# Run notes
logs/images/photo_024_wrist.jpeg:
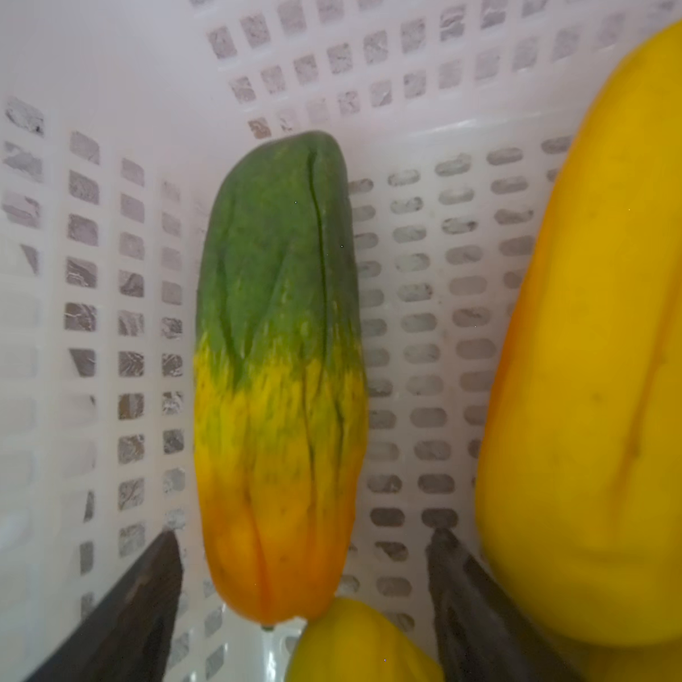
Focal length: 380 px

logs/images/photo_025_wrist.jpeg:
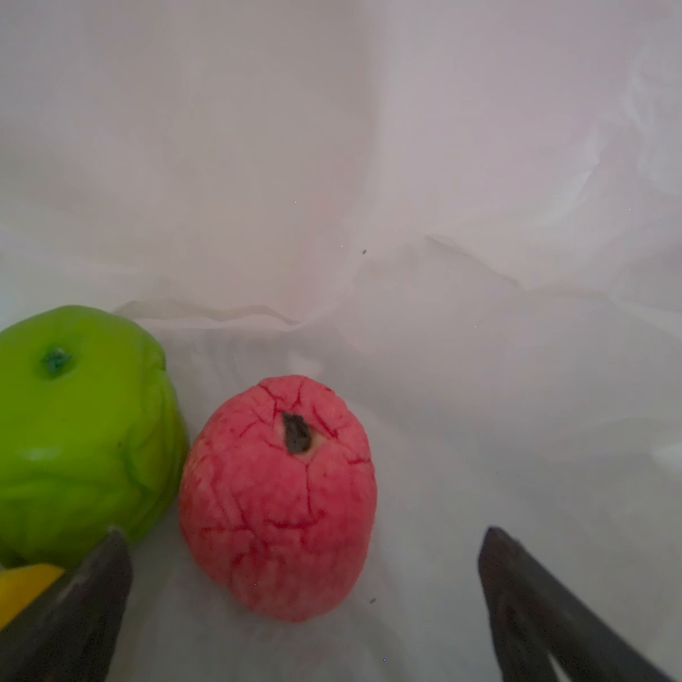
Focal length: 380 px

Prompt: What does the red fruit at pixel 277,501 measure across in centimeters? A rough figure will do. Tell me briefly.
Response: Measured across, the red fruit at pixel 277,501 comes to 6 cm.

